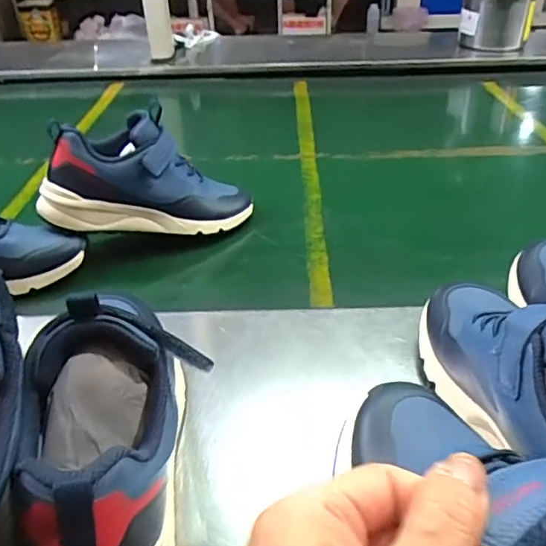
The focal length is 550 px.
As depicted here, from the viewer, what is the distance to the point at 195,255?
546 mm

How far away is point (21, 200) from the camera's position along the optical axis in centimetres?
66.5

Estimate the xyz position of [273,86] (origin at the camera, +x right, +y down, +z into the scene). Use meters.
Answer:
(0.000, -0.365, 1.094)

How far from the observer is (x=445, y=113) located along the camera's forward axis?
1160 millimetres

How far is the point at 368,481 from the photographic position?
0.17 m

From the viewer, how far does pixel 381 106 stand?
116.3cm

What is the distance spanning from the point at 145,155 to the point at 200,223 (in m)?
0.09

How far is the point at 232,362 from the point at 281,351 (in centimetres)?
3.8

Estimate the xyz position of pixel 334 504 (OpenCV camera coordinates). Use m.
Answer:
(0.017, 0.065, 0.154)

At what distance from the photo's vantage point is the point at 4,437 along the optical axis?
0.688 ft

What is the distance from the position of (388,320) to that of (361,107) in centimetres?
85.5

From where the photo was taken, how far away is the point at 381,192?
0.78 metres

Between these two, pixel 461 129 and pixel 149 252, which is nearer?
pixel 149 252

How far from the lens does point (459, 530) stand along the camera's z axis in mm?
139

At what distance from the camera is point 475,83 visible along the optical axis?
108.4 centimetres

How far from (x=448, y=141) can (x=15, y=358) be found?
1.15 m

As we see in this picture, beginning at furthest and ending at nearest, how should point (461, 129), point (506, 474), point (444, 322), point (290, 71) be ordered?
point (461, 129) > point (290, 71) > point (444, 322) > point (506, 474)

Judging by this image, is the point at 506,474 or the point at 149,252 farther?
the point at 149,252

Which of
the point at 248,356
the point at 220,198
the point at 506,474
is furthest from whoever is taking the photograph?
the point at 220,198

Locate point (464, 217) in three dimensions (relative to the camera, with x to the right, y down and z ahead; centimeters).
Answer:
(26.3, -7.6, 75.7)

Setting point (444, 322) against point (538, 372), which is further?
point (444, 322)

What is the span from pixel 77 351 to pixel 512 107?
1047mm

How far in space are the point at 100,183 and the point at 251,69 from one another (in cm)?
64.2
